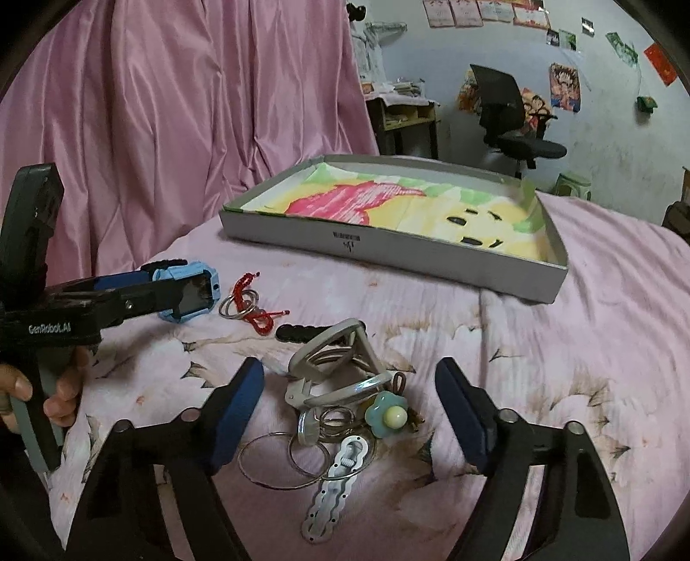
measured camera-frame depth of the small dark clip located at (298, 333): 167 millimeters
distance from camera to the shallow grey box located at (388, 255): 207 millimeters
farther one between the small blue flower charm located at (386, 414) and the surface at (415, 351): the surface at (415, 351)
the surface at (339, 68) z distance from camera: 775 millimeters
